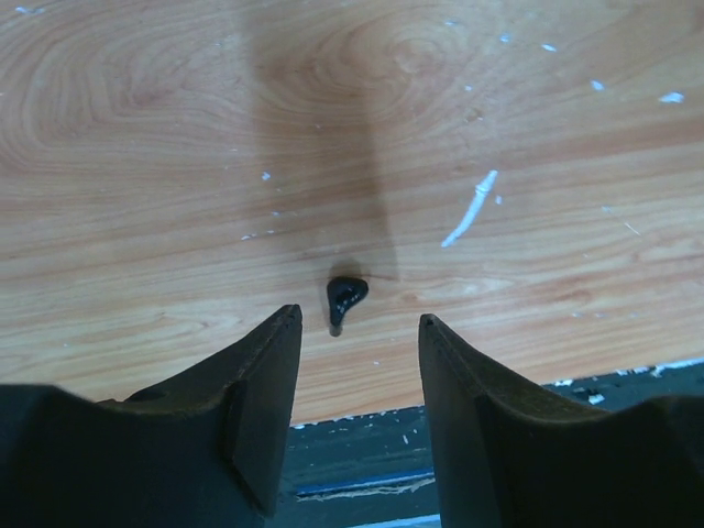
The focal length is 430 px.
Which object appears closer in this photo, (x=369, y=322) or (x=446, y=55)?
(x=446, y=55)

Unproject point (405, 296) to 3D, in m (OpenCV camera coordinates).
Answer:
(0.019, 0.012, 0.179)

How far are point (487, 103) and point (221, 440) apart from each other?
12.0 centimetres

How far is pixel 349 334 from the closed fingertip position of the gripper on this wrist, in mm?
43

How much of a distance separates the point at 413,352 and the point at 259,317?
72 mm

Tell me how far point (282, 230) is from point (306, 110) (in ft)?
0.146

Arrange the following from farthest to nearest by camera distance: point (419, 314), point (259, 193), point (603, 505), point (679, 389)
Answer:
point (679, 389) > point (419, 314) > point (259, 193) > point (603, 505)

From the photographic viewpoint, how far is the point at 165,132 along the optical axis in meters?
0.134

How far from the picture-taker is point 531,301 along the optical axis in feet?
0.605

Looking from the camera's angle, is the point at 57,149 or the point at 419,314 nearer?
the point at 57,149

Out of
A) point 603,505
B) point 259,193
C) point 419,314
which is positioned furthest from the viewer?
point 419,314

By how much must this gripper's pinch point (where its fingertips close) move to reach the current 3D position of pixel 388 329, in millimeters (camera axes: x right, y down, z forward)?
(14, 9, 40)

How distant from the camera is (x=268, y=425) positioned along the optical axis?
0.104 meters

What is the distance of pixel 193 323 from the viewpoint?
0.182 metres

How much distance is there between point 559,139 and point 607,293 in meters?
0.079

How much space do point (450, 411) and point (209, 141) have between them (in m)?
0.108

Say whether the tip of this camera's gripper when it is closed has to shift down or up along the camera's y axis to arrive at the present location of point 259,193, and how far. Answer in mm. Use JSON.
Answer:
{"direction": "up", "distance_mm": 44}

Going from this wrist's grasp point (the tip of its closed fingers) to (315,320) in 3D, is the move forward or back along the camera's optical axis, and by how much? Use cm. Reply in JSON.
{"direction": "forward", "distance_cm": 3.5}

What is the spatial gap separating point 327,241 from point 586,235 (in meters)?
0.100

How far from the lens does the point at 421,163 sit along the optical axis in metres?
0.145

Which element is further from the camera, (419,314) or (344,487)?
(344,487)

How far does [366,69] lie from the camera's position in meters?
0.127

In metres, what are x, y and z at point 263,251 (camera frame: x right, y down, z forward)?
(-0.036, -0.006, 0.162)

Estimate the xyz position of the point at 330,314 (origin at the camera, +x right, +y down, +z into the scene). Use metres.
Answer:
(-0.012, 0.019, 0.179)

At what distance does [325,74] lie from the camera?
4.99 inches

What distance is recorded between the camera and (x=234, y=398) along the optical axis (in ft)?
0.253

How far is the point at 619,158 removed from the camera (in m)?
0.147
